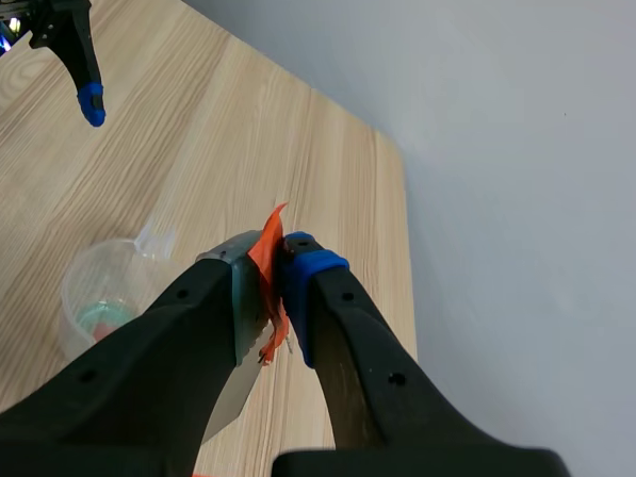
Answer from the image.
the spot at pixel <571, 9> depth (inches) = 24.2
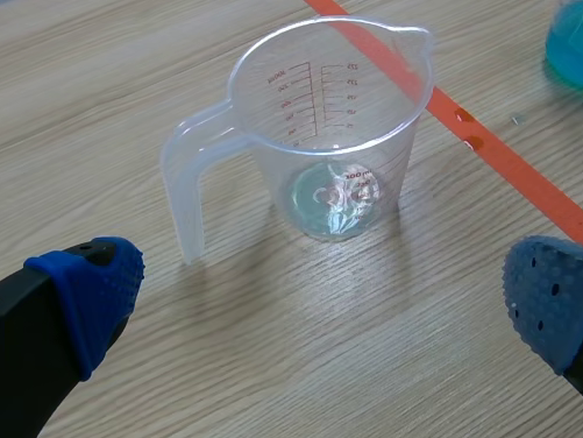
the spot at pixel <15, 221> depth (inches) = 12.0
